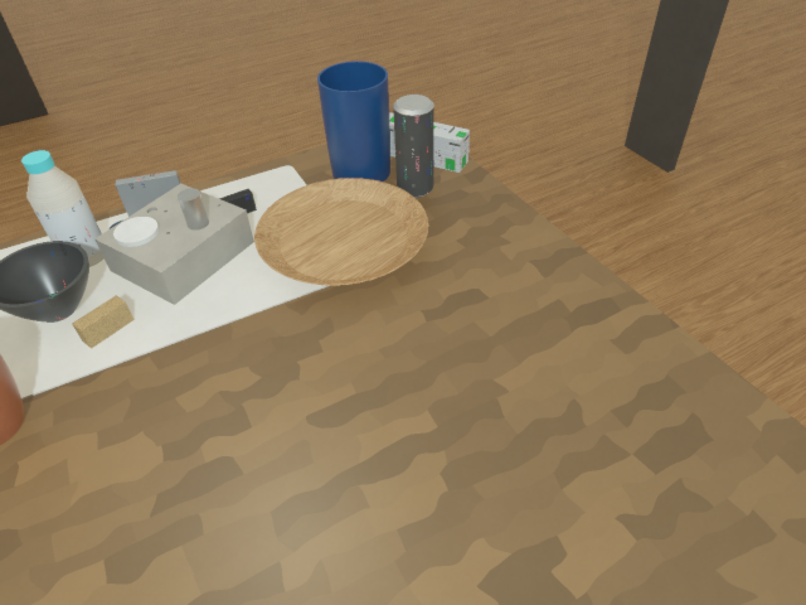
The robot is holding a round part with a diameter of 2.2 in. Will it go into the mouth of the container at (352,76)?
Yes.
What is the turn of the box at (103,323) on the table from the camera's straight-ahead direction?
40°.
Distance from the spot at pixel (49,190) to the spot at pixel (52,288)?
4.6 in.
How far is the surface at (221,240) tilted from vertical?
0°.
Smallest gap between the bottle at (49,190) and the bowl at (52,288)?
0.7 in.
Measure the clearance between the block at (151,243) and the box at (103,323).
1.6 in.
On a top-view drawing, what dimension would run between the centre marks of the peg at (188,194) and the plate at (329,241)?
6.9 in.
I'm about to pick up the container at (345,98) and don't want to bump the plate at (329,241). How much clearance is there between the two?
0.4 in.
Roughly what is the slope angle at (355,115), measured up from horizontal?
89°.
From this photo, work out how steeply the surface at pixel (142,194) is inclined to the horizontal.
90°.
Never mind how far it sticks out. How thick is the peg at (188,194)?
1.0 in.
